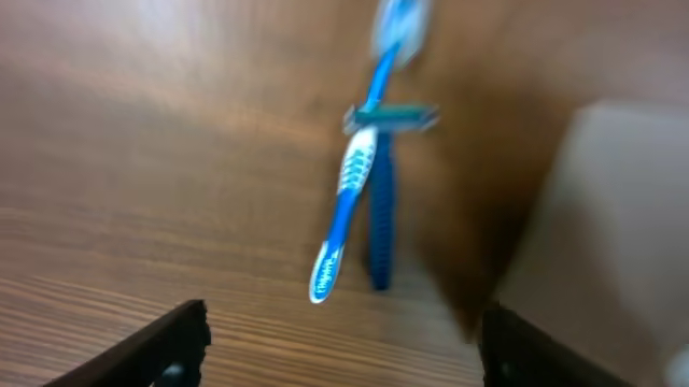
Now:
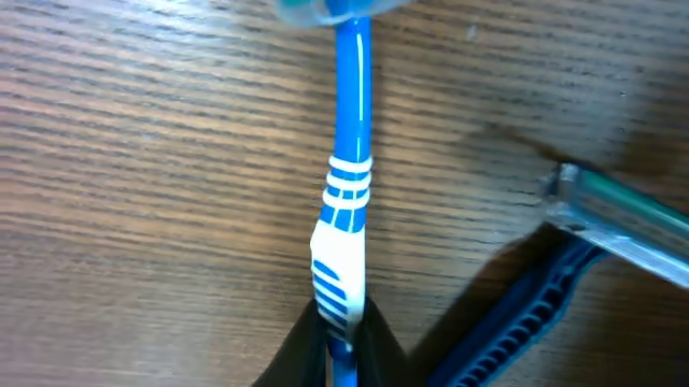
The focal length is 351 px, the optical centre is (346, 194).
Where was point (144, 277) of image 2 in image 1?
[224, 150]
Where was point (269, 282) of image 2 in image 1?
[285, 156]
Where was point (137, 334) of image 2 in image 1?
[208, 188]
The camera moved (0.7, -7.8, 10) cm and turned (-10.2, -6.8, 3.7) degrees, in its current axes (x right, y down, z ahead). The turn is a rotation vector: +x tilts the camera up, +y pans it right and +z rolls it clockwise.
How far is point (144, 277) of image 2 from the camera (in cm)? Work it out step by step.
Same point in image 1: (224, 150)
Lens distortion: small
With the camera's turn undone = (224, 150) rotated by (10.2, 6.8, -3.7) degrees = (261, 94)
Shift in y = 94 − 277 = -183 px
Pixels from centre = 94 − 194 = -100 px
Depth = (focal length × move down − pixels from centre × move ahead) ÷ shift = (351 × (-7.8) − (-100) × 10) ÷ (-183) = (-2737.8 − (-1000)) ÷ (-183) = -1737.8 ÷ (-183) = 9.5 cm
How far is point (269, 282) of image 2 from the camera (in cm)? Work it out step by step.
Same point in image 1: (285, 156)
Lens distortion: small
With the camera's turn undone = (285, 156) rotated by (10.2, 6.8, -3.7) degrees = (322, 95)
Shift in y = 95 − 282 = -187 px
Pixels from centre = 95 − 194 = -99 px
Depth = (focal length × move down − pixels from centre × move ahead) ÷ shift = (351 × (-7.8) − (-99) × 10) ÷ (-187) = (-2737.8 − (-990)) ÷ (-187) = -1747.8 ÷ (-187) = 9.3 cm
